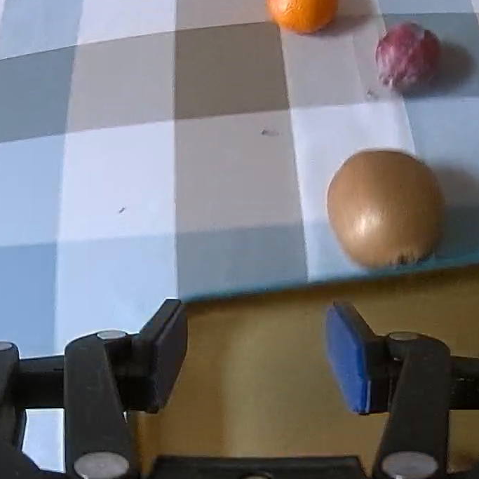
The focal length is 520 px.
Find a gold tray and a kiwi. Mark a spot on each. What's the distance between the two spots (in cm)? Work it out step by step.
Gold tray: at (255, 389), depth ≈ 22.7 cm
Kiwi: at (384, 196), depth ≈ 21.2 cm
Gap across the image ≈ 10.3 cm
Depth gap = 22.7 - 21.2 = 1.5 cm
Total distance = √(gap across the image² + depth gap²) = √(10.3² + 1.5²) = 10.4 cm
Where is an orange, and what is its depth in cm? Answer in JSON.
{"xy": [302, 0], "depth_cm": 27.7}
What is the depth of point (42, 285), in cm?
25.2
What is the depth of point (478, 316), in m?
0.234
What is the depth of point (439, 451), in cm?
6.2
